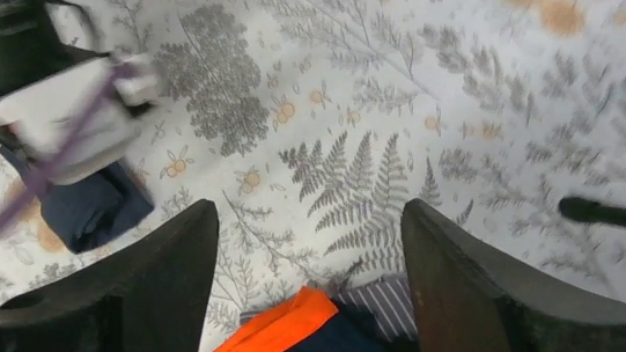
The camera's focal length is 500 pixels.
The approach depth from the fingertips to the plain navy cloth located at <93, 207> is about 4.6 inches.
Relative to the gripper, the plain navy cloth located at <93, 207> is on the left.
